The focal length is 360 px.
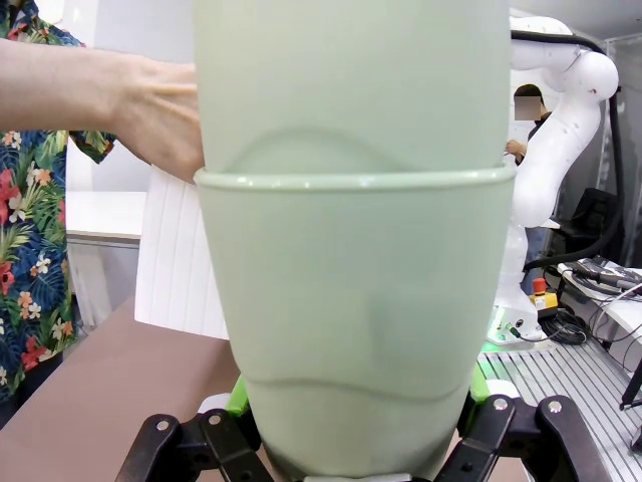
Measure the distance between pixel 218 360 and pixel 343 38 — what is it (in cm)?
49.1

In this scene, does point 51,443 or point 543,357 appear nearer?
point 51,443

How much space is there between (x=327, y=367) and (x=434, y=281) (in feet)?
0.093

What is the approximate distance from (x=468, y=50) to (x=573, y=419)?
93mm

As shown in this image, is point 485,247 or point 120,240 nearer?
point 485,247

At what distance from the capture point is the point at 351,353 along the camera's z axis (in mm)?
71

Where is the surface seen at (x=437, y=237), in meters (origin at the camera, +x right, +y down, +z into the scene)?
(0.020, -0.002, 0.062)

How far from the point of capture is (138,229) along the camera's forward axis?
104.4 centimetres

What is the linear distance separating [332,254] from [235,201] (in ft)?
0.065

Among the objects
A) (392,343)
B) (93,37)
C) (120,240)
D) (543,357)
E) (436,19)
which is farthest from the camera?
(93,37)

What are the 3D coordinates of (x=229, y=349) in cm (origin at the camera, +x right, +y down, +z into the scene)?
(-13.9, 14.8, 50.5)

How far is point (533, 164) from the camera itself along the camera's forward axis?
2.093 ft

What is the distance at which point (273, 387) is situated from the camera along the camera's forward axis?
81 mm

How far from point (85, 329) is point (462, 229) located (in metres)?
2.532

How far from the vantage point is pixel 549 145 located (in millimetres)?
619

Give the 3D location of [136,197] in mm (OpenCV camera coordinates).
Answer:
(-835, -226, 1461)

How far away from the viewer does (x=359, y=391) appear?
0.246 feet

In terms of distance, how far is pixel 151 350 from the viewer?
48.0 centimetres

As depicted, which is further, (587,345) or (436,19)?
(587,345)

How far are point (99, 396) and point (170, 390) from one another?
0.316 feet

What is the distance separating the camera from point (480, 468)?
6.9 cm

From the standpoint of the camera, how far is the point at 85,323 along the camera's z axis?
1997 millimetres

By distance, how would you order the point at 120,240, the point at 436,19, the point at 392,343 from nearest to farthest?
the point at 436,19 < the point at 392,343 < the point at 120,240
